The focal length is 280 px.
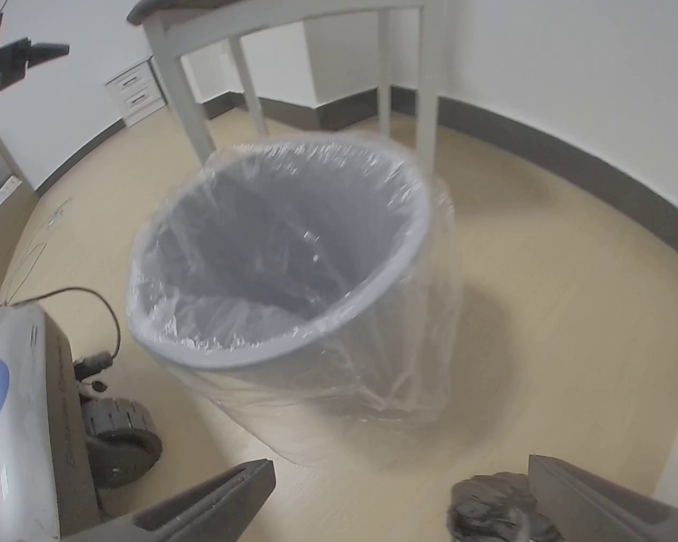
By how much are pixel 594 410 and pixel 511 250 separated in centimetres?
29.8

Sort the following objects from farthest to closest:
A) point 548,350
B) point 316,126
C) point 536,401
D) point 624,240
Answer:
point 316,126 → point 624,240 → point 548,350 → point 536,401

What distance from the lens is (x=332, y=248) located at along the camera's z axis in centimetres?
28.8

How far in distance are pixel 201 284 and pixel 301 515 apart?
27.6cm

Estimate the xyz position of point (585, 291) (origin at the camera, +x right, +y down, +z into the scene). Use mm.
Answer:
(405, 16, 349)

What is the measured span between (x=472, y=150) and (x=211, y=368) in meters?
0.78

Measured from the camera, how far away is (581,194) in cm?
50.9

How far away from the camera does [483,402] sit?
286mm

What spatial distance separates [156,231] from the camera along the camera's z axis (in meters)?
0.23

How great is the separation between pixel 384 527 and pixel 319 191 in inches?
14.18

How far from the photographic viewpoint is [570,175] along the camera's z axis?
532 mm

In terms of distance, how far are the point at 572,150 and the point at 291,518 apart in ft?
2.90

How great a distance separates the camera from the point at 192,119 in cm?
36.8

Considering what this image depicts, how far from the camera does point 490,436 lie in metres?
0.26

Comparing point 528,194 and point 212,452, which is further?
point 528,194

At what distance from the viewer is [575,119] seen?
46.1 centimetres

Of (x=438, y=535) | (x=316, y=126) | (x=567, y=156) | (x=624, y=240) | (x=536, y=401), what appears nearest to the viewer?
(x=438, y=535)

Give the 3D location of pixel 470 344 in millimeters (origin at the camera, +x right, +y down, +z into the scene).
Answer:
(180, 97, 341)

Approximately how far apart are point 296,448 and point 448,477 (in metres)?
0.19

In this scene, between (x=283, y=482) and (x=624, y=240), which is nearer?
(x=283, y=482)

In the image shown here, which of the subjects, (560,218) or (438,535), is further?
(560,218)

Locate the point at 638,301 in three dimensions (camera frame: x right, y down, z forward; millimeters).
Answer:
(517, 26, 310)

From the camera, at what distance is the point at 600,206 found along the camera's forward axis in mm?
474
